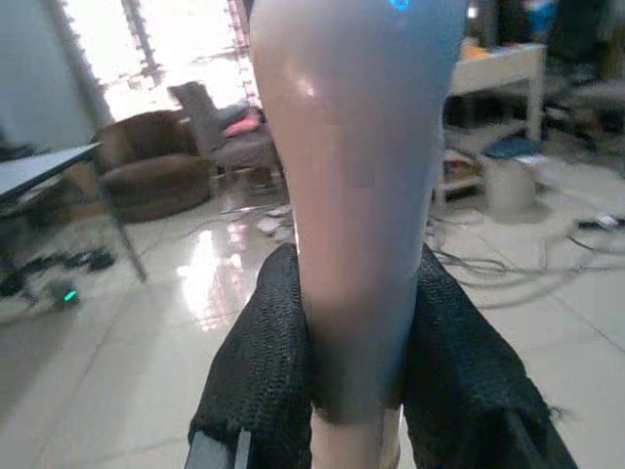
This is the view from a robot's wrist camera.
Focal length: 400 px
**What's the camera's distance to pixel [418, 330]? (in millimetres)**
It's about 70 mm away.

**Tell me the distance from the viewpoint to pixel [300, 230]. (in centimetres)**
It's 6.1 cm away.

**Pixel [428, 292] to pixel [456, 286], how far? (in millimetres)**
They're about 6 mm apart.

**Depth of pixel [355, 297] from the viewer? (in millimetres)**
Roughly 61 mm from the viewpoint.

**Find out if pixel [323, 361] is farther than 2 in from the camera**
Yes.

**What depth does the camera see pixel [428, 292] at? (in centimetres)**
I'd say 7.2 cm.

